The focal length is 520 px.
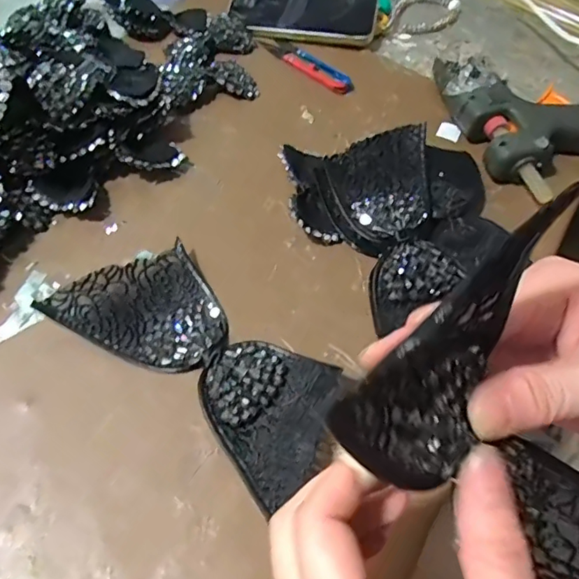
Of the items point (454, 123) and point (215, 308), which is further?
point (454, 123)

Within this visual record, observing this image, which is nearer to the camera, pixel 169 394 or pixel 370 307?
pixel 169 394

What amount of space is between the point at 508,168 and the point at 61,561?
428 millimetres

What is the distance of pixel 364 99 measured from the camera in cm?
50.6

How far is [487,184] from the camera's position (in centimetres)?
44.8

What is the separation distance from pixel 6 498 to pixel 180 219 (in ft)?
0.732

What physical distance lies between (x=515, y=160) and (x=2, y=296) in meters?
0.414

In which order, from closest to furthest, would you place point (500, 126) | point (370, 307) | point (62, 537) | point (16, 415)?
point (62, 537)
point (16, 415)
point (370, 307)
point (500, 126)

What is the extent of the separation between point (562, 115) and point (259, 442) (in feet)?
1.279

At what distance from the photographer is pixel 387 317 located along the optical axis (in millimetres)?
362

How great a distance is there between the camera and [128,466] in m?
0.309

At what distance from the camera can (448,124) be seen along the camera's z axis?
1.604 ft

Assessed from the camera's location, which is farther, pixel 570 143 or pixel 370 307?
pixel 570 143

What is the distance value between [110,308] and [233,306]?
85 mm

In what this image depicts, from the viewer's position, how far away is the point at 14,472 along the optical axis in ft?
0.997

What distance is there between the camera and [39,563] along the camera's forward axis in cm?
27.9

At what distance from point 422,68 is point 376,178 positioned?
0.693 ft

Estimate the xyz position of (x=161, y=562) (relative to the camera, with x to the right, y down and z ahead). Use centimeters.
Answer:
(-7.0, 14.9, 28.1)

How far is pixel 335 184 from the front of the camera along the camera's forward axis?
0.400 meters

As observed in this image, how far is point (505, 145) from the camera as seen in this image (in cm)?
42.9

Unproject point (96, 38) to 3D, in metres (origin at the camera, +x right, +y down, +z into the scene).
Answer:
(-0.181, -0.235, 0.483)

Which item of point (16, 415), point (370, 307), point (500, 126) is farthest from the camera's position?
point (500, 126)

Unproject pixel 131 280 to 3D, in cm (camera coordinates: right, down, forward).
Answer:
(-11.1, -0.7, 36.4)
